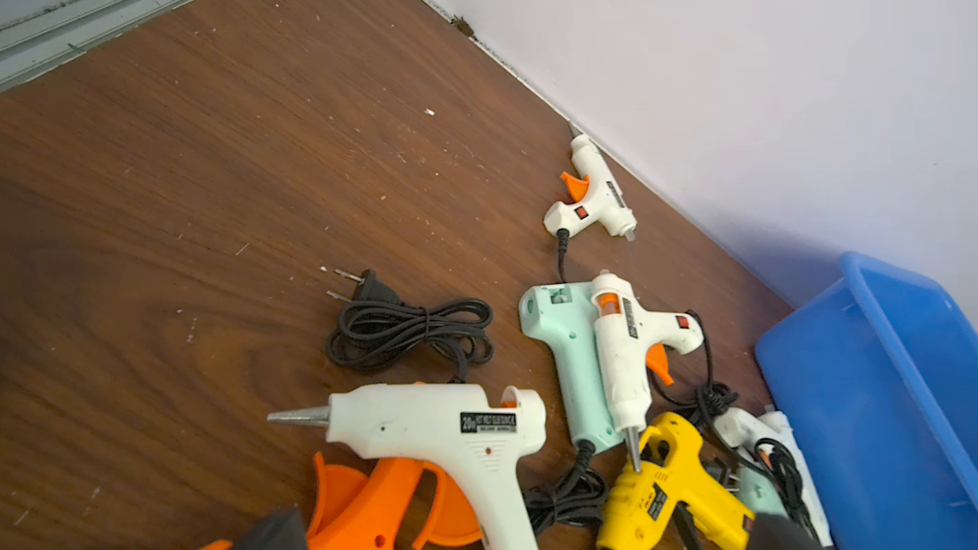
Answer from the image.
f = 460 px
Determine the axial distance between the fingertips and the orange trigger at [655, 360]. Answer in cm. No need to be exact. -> About 21 cm.
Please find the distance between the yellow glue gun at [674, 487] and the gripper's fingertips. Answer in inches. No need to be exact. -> About 10 in.
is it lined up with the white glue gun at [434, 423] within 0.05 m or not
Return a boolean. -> False
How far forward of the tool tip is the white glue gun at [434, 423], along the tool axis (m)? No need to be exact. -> About 0.09 m.
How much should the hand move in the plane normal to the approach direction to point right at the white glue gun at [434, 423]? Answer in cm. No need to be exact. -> 4 cm to the left, then 7 cm down.
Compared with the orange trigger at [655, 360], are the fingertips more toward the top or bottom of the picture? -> Bottom.
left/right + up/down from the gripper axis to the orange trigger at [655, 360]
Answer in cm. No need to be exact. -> 10 cm to the right, then 13 cm down.
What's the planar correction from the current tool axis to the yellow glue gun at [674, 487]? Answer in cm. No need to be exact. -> 10 cm to the right, then 17 cm down.
